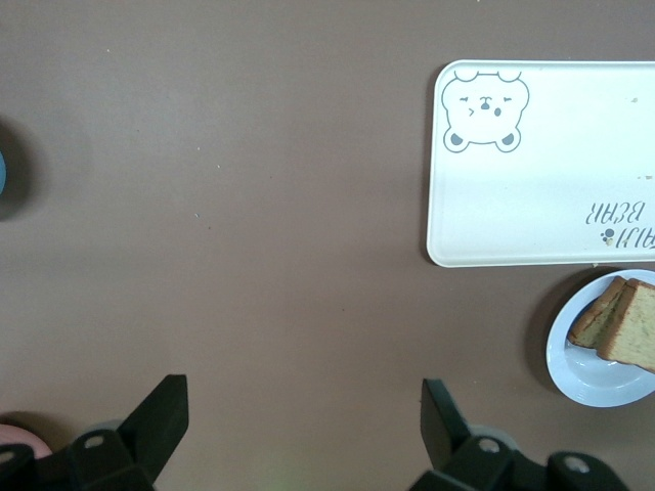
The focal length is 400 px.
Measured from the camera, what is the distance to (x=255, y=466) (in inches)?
24.39

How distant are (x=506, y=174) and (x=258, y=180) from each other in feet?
1.085

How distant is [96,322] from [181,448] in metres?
0.232

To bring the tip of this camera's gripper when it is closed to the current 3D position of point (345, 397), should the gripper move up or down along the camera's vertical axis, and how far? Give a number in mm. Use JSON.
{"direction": "down", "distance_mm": 162}

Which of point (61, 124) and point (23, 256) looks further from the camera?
point (23, 256)

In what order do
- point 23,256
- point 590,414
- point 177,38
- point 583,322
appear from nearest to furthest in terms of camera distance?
point 177,38 → point 23,256 → point 583,322 → point 590,414

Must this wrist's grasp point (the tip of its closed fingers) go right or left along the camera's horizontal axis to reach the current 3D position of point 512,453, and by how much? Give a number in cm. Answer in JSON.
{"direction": "right", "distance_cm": 5.8}

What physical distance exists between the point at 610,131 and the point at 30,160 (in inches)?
29.61

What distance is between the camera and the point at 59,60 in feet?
1.528

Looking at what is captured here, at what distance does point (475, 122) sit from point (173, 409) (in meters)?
0.499

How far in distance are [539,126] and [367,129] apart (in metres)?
0.229

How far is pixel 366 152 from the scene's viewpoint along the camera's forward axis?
0.515 meters

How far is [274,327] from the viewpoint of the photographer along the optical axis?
566 millimetres

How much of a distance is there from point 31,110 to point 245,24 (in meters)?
0.280

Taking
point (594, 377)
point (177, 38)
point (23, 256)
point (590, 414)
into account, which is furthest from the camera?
point (590, 414)

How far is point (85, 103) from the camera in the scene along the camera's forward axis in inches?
18.84

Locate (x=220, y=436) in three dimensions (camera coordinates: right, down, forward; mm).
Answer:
(-168, 285, 602)

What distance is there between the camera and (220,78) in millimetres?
482

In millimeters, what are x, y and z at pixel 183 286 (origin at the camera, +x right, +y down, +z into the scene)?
(-201, 51, 543)

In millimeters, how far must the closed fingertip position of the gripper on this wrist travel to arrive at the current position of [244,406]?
477

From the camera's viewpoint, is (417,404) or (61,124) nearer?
(61,124)

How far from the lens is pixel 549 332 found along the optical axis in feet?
1.963

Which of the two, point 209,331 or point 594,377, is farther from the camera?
point 594,377

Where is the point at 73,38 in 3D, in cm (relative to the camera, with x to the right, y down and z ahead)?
(-30.2, -24.8, 46.1)

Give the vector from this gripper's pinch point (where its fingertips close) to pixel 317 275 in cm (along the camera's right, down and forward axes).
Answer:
(-0.8, -2.7, 38.7)

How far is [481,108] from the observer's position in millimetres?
509

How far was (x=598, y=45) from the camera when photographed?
502 mm
